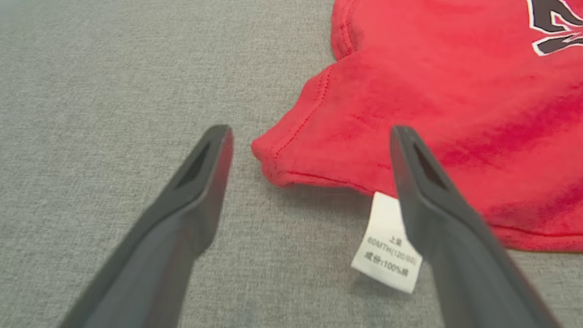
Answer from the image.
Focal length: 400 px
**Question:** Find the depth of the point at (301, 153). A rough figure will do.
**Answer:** about 17 centimeters

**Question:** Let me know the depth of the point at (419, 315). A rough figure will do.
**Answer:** about 15 centimeters

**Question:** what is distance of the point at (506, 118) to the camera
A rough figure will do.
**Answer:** about 18 centimeters

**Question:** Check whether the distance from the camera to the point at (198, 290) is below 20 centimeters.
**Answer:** yes

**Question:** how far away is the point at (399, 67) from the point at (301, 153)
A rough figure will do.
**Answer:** about 8 centimeters

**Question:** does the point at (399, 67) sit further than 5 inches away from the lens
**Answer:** yes

